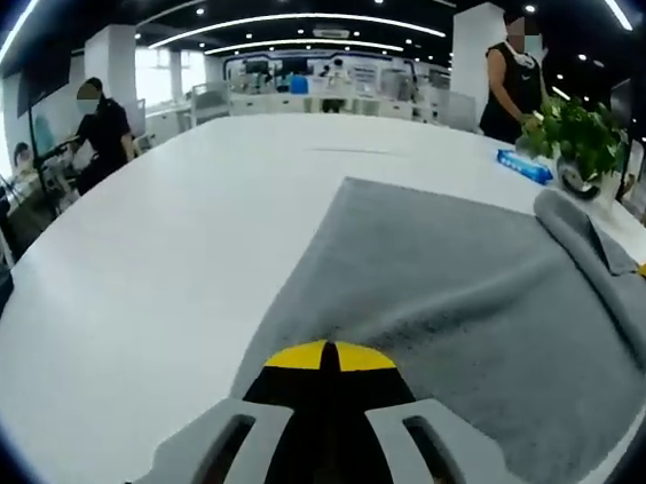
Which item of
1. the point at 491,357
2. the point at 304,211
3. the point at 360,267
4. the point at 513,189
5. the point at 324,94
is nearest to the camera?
the point at 491,357

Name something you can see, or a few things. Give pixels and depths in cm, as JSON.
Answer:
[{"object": "white table", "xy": [143, 274], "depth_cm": 16.2}, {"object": "grey towel", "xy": [463, 296], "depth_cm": 14.6}]

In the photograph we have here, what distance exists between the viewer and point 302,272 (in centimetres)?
17.1

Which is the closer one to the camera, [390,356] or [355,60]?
[390,356]

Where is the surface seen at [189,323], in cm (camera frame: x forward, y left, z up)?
(13.1, 8.4, -5.1)

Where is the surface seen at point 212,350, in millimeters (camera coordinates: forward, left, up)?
(118, 63, -62)

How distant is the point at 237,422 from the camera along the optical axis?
0.052 m

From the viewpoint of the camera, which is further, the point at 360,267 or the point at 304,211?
the point at 304,211

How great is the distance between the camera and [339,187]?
29.4cm

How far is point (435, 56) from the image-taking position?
169.20 inches

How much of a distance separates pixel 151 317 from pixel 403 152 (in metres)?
0.484

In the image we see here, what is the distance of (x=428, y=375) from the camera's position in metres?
0.106

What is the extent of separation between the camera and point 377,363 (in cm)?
8.5

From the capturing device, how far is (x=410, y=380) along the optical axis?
0.105m

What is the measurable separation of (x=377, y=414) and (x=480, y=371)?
0.092m

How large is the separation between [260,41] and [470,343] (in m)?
6.844

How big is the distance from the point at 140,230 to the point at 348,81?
3.230 metres

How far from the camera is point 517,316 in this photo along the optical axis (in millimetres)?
128
